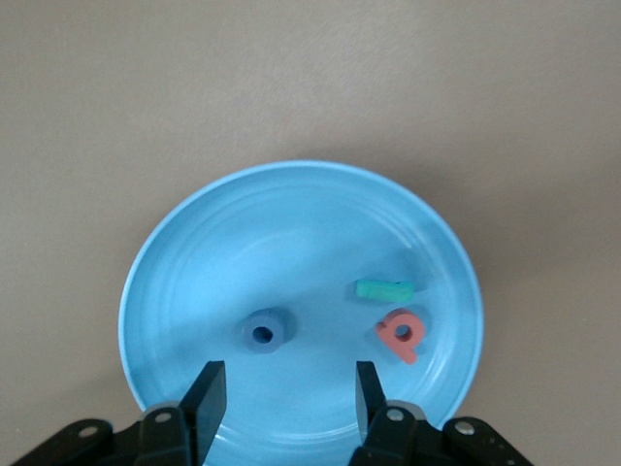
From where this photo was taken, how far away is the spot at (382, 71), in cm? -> The distance between the lens and the spot at (382, 71) is 19.9cm.
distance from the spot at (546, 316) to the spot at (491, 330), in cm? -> The distance from the spot at (546, 316) to the spot at (491, 330) is 3.6cm.
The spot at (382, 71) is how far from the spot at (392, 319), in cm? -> The vector from the spot at (392, 319) to the spot at (382, 71) has a length of 13.8cm.
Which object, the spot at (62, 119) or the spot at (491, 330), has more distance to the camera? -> Of the spot at (62, 119) and the spot at (491, 330), the one farther from the camera is the spot at (491, 330).
